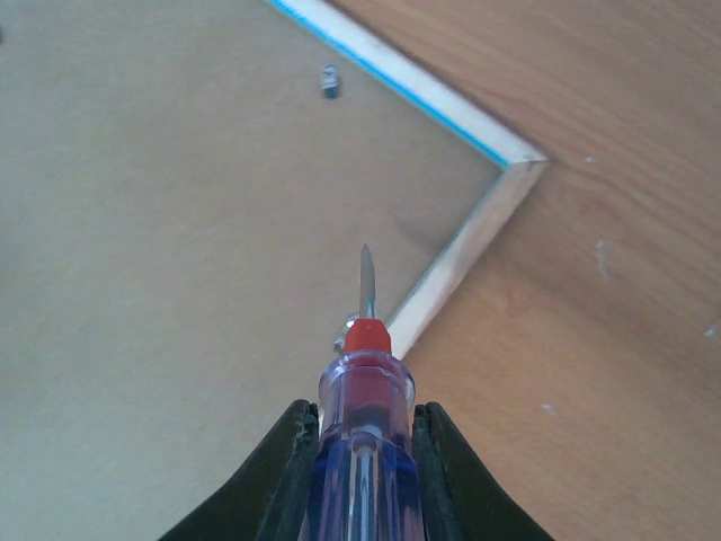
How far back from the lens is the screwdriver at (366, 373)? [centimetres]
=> It's 10.2 cm away.
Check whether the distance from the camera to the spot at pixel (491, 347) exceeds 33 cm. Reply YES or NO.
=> NO.
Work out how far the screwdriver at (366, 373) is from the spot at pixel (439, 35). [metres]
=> Somewhere around 0.235 m.
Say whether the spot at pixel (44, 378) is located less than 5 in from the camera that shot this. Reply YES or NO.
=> NO.
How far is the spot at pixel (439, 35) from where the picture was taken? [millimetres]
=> I'd estimate 264 mm.
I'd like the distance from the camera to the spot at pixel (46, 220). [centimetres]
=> Maybe 24.1 cm.
